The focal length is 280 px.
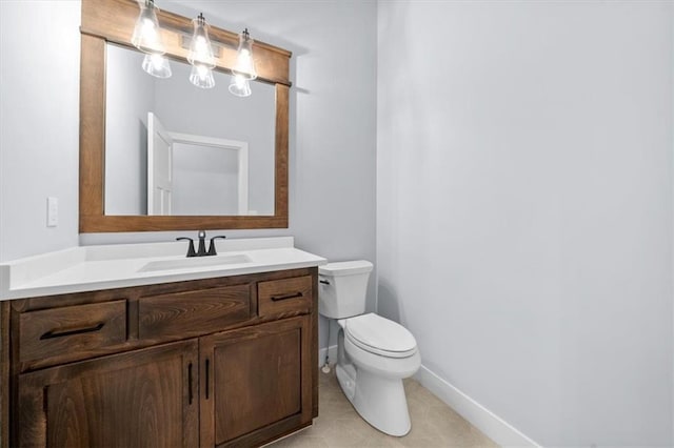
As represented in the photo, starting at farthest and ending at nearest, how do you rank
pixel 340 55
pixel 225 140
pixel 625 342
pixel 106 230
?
pixel 340 55, pixel 225 140, pixel 106 230, pixel 625 342

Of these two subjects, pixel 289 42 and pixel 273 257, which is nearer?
pixel 273 257

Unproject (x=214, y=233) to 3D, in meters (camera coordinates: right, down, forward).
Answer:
(-0.72, 0.06, 1.63)

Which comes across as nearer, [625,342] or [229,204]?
[625,342]

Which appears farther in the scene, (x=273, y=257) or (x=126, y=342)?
(x=273, y=257)

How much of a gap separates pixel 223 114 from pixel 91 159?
0.70 m

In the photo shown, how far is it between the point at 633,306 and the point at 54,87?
2.33 metres

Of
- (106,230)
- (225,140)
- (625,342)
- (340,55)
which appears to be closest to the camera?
(625,342)

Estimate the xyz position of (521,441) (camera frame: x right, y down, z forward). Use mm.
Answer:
(826, 972, 1245)

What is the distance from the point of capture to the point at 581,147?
3.49ft

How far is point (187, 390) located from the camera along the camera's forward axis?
1.08 metres

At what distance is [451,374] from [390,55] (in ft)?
7.15

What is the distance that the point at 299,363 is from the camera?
1332mm

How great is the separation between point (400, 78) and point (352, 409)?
215 cm

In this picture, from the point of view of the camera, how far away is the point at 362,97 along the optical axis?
6.94 ft

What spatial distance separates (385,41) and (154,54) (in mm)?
1543

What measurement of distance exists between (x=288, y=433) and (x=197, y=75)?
194 centimetres

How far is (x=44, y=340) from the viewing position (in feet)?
2.81

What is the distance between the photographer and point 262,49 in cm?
174

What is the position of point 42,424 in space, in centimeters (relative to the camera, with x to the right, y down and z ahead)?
(-92, 62, 87)

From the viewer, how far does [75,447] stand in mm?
916

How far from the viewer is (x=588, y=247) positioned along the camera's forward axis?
41.4 inches

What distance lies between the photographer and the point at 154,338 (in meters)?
1.02
